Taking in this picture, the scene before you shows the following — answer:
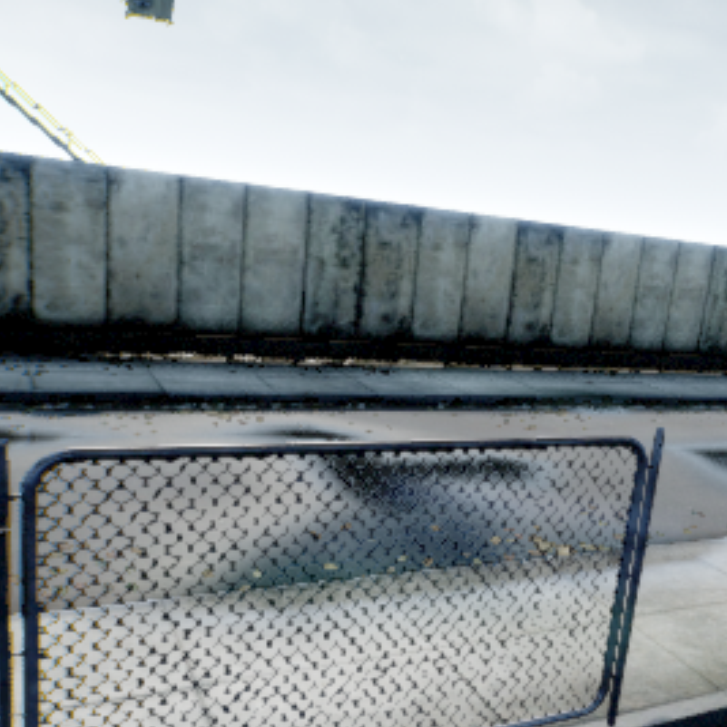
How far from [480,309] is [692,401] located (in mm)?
5352

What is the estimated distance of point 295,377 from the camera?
17.2m

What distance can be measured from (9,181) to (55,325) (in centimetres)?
253

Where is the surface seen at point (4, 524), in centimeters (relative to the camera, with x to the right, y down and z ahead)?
(-155, 74, 422)

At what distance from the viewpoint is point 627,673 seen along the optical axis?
6608mm

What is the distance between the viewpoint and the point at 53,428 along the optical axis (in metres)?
13.2

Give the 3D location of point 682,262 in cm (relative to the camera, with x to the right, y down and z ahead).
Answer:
(839, -260, 2186)

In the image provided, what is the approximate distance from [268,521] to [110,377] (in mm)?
6665

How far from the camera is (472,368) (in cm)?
1992

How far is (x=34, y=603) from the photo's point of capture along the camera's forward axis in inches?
170

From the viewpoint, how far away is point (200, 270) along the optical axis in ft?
58.5

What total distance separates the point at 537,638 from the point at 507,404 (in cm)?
1034

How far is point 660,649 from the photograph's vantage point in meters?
7.04

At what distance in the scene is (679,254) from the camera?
21.8 metres

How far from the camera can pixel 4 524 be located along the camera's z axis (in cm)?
422

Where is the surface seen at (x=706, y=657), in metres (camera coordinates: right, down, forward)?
(2.96, 2.54, 6.92)

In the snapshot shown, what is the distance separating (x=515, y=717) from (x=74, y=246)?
1340 cm
